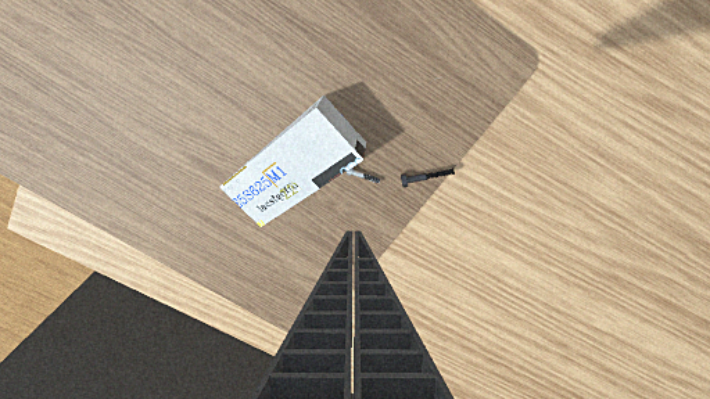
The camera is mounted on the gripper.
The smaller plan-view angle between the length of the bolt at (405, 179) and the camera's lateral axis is 13 degrees.
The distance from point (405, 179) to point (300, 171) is 0.084 meters.
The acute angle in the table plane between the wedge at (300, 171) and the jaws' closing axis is 42 degrees.
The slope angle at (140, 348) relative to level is 90 degrees.
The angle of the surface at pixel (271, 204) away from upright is 73 degrees.
